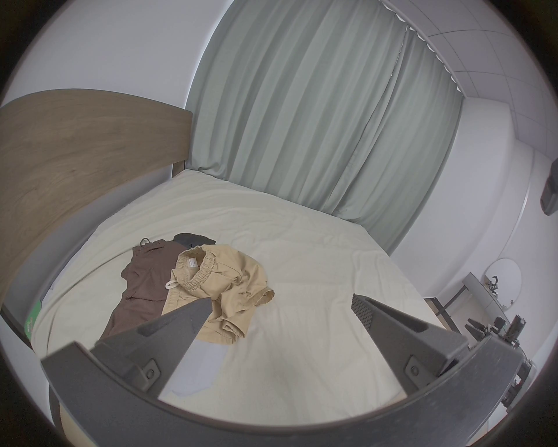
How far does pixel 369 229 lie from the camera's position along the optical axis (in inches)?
67.52

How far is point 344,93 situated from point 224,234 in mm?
1419

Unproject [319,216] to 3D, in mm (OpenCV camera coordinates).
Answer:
(378, -73, 1388)

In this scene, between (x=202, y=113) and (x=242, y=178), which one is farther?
(x=242, y=178)

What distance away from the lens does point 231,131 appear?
42.34 inches

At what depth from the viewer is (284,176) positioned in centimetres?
132.7

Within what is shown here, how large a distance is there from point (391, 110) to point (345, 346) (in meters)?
1.816

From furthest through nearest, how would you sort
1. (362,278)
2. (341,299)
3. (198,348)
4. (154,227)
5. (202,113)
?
(202,113) → (362,278) → (341,299) → (154,227) → (198,348)

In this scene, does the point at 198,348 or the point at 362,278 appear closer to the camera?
the point at 198,348

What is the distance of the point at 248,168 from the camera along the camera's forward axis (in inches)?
50.37

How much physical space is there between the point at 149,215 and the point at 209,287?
49.4 centimetres

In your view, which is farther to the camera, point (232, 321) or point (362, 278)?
point (362, 278)

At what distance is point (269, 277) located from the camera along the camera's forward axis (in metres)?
0.548

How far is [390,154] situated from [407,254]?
1.372 metres

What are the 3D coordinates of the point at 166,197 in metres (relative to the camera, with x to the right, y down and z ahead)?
(-0.607, -0.143, 0.696)

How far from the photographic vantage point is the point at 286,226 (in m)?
0.948

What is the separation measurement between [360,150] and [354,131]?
191 millimetres

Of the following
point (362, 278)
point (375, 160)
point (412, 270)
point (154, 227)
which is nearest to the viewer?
point (154, 227)

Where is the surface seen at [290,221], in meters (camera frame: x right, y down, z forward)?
(0.080, -0.014, 1.040)

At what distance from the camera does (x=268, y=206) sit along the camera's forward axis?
1112mm

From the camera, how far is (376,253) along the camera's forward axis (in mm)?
1153

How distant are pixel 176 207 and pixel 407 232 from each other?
2.557 metres

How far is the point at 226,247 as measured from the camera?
1.585 feet
